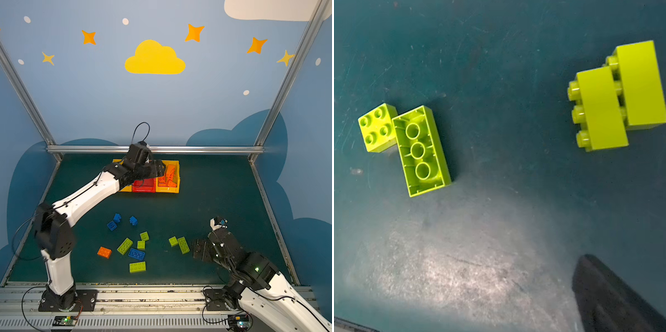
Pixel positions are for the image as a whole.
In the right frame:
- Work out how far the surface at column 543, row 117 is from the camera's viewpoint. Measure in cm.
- 23.2 centimeters or so.
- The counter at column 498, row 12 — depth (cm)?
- That's 23.5 centimeters.
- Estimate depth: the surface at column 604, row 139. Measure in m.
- The depth is 0.196 meters.
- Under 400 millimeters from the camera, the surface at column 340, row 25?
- Yes.
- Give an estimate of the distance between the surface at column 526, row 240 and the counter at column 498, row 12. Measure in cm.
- roughly 17.3 centimeters
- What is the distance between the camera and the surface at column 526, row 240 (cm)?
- Roughly 23.4 centimeters from the viewpoint.
